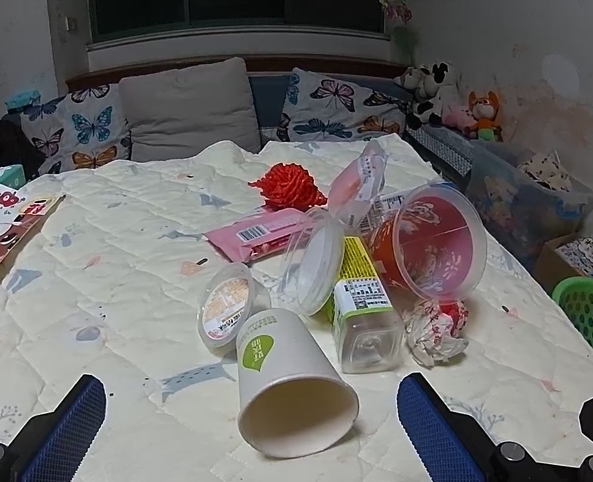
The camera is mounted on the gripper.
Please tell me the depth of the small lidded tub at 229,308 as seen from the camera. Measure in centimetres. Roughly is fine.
Around 28 cm.

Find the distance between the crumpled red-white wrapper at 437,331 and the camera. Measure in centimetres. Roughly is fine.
25 cm or so.

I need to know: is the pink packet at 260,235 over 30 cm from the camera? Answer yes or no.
yes

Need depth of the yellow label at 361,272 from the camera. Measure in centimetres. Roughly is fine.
The depth is 28 cm.

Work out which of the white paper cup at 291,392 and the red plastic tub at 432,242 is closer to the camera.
The closer one is the white paper cup.

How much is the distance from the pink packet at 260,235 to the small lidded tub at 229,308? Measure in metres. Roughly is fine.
roughly 0.11 m

